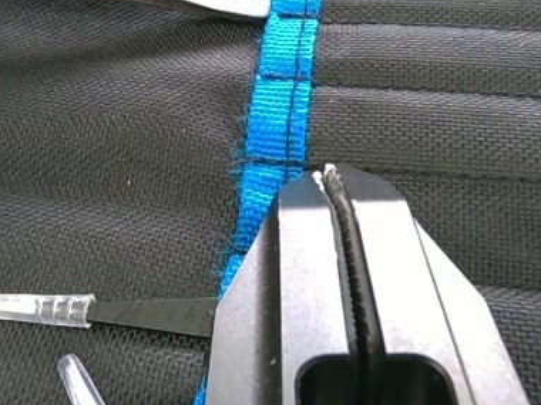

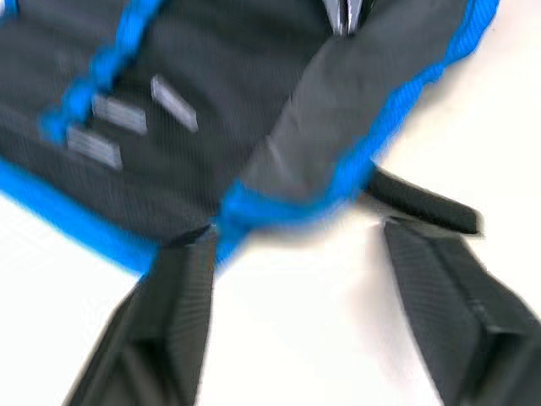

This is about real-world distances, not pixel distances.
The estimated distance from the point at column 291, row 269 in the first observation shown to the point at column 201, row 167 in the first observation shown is 4 centimeters.
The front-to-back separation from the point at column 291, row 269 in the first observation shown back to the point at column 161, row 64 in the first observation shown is 5 centimeters.
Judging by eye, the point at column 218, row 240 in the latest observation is 10 centimeters from the camera.
